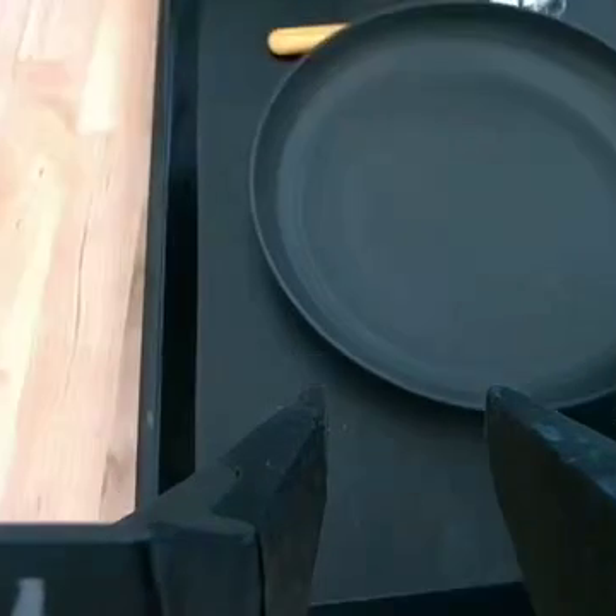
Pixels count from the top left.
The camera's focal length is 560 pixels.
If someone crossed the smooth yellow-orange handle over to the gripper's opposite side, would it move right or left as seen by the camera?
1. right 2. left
1
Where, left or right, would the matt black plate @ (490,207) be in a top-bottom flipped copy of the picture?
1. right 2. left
1
